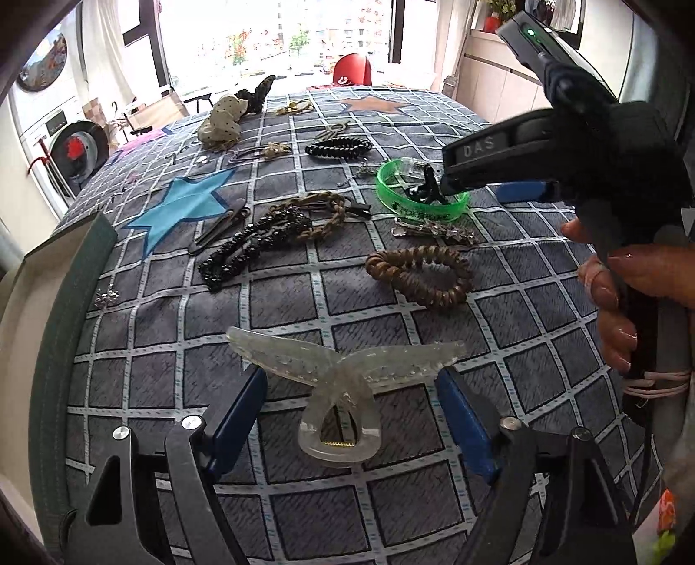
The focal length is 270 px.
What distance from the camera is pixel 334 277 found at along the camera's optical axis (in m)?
0.154

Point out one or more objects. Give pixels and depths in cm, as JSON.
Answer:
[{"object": "grey checked cloth", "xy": [434, 499], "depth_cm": 8.9}]

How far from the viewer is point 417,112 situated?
34.0 cm

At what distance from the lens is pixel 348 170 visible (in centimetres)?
22.2

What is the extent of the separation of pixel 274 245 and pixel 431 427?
0.139 m

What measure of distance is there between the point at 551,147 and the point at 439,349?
0.304 feet

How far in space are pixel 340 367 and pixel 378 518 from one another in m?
0.071

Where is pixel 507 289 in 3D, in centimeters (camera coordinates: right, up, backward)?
(10.1, 0.5, -15.2)

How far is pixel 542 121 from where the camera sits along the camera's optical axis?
6.4cm

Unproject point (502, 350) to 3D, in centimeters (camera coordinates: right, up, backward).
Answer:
(8.4, -2.9, -12.8)

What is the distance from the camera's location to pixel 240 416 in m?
0.082

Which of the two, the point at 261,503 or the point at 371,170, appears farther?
the point at 371,170

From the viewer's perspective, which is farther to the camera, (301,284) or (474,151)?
(301,284)

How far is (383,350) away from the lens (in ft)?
0.326

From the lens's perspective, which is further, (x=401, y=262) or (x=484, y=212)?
(x=484, y=212)

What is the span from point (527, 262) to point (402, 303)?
0.355ft

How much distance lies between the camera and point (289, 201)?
0.186m

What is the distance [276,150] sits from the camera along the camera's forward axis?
0.802 feet
